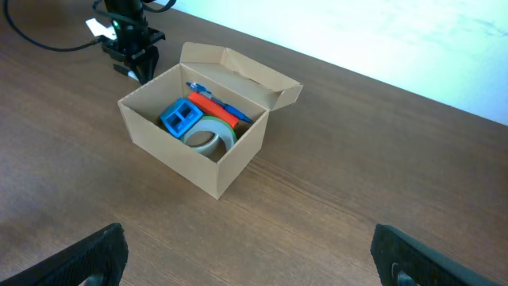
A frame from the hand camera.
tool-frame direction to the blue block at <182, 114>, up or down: down
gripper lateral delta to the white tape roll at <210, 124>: 2.7 in to the left
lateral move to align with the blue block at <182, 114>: 4.4 in to the left
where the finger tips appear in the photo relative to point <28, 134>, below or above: below
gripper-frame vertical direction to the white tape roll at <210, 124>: down
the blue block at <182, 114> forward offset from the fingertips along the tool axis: 12.4 in
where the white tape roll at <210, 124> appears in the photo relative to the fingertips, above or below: above
